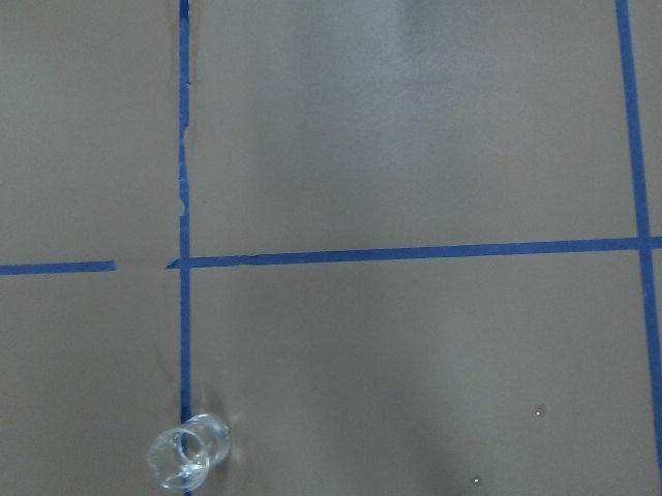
depth of the spot at 560,207 = 40.7 cm
distance from the spot at 13,314 to the spot at 478,230 = 45.3 cm
depth at the spot at 13,314 = 47.2 cm
deeper object, the spot at 577,368 vs the spot at 113,128 = the spot at 113,128
distance the spot at 577,368 to the spot at 110,337 = 41.9 cm
the spot at 110,337 distance from viewpoint = 45.6 cm
viewer distance to the spot at 478,230 = 41.5 cm
lens-to-spot at 119,133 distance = 47.1 cm
